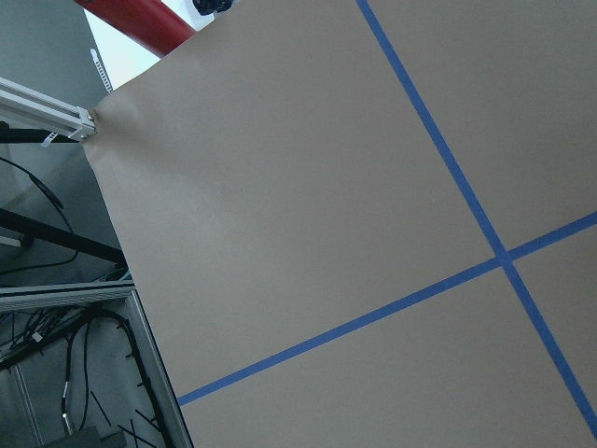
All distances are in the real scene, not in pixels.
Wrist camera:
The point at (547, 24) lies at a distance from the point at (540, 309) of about 0.264 m.
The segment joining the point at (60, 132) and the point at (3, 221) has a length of 0.818 m.
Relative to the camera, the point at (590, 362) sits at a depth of 0.374 m.
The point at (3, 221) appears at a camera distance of 1.175 m.
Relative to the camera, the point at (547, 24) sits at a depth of 0.404 m.
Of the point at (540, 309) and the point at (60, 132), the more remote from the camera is the point at (60, 132).
